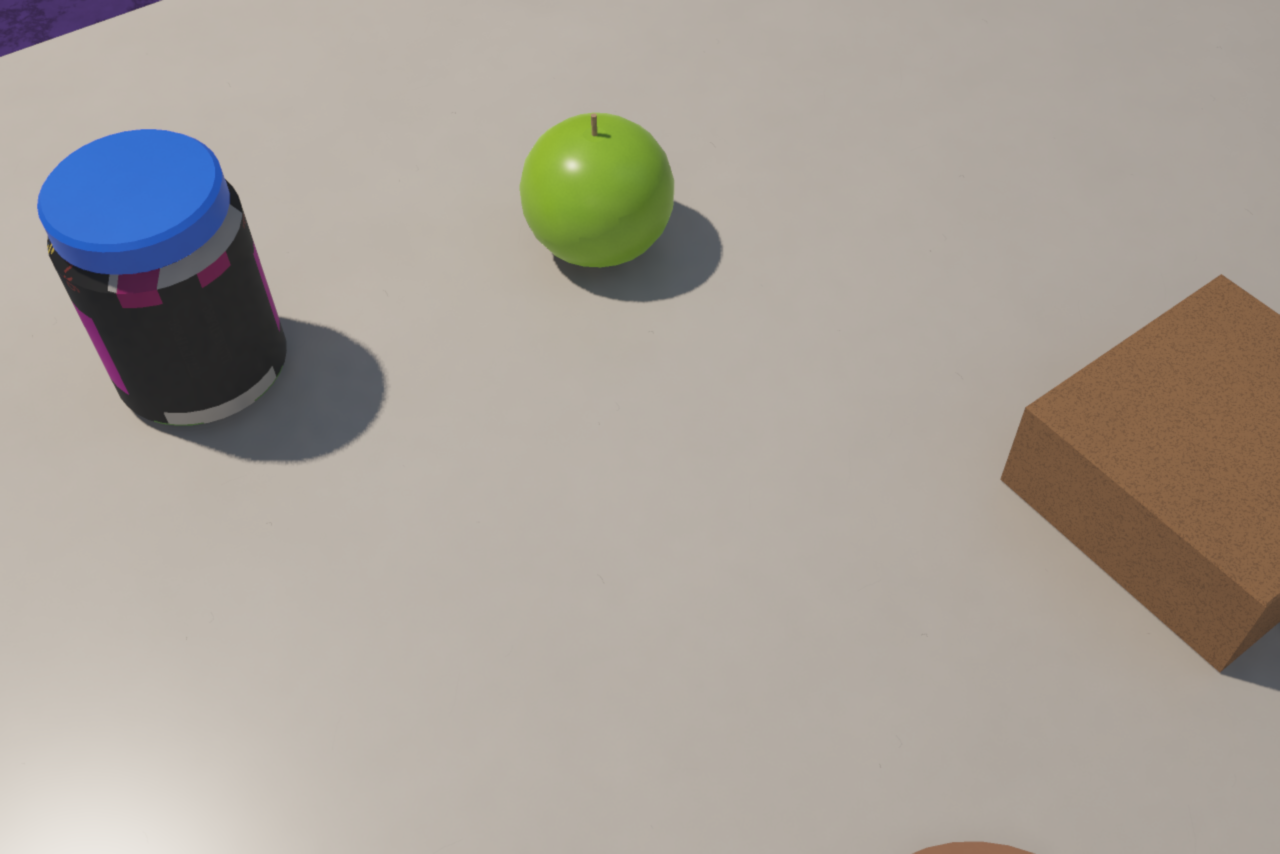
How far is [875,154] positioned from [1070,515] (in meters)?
0.23

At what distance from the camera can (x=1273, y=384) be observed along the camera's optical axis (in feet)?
1.61

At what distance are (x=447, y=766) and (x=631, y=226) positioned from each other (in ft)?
0.77

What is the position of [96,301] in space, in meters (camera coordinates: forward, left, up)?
(0.483, 0.198, 0.046)

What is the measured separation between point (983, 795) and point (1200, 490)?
13.0 cm

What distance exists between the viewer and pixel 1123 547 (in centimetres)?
48.0

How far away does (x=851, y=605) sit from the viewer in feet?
1.61

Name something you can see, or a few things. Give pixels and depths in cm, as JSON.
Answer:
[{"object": "box", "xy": [1172, 467], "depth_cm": 46.9}]

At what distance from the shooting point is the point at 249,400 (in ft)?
1.78

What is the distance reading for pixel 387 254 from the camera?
605 mm

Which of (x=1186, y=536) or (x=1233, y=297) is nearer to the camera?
(x=1186, y=536)

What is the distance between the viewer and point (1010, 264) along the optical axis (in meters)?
0.60

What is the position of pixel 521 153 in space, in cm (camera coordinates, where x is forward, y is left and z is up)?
(64.7, 5.8, 13.3)

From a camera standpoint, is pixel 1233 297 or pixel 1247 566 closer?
pixel 1247 566

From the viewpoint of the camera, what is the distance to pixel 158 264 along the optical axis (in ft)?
1.55

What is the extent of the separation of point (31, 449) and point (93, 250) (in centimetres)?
11.6

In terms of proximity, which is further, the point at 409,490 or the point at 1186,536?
the point at 409,490

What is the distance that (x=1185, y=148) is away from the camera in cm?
64.4
